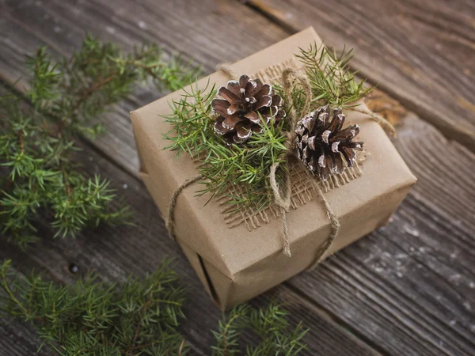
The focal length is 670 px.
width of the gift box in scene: 6.9 in
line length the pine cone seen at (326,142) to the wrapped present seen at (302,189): 2.1 in
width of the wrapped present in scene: 6.4 in
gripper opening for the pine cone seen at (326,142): 1.8 in
